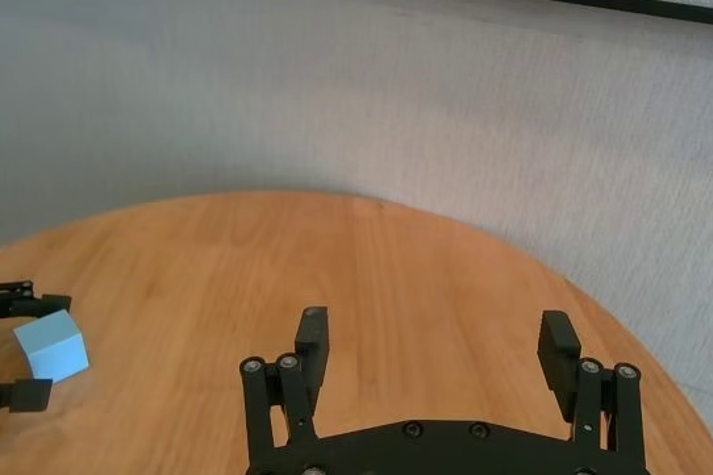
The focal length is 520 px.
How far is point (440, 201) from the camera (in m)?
0.56
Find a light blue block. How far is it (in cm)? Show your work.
Pixel: (51, 340)
Opposite edges: (41, 318), (66, 376)
Size in pixels = √((66 − 41)² + (376 − 318)²) = 63 px
Actual size ≈ 4.1 cm
Distance from the camera = focal length × actual size / size in pixels = 520 × 4.1 / 63 = 33.8 cm
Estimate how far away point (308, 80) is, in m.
0.57
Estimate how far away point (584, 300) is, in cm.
45.7
